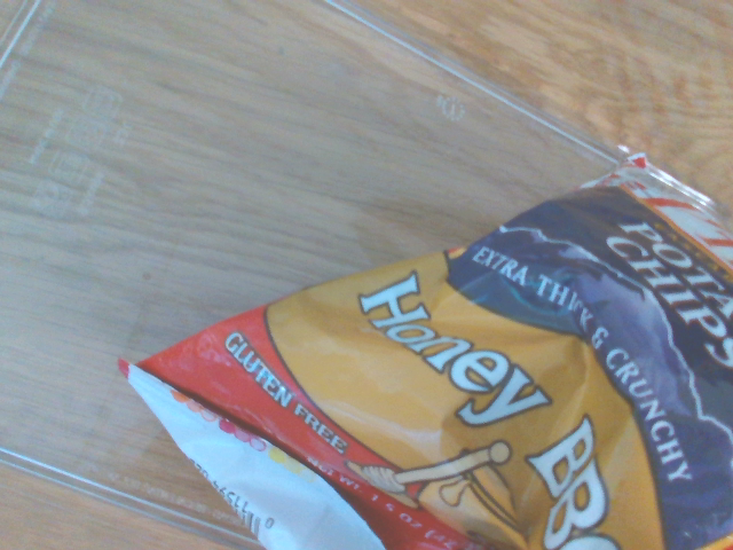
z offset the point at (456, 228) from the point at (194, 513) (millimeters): 33
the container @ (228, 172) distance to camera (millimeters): 194
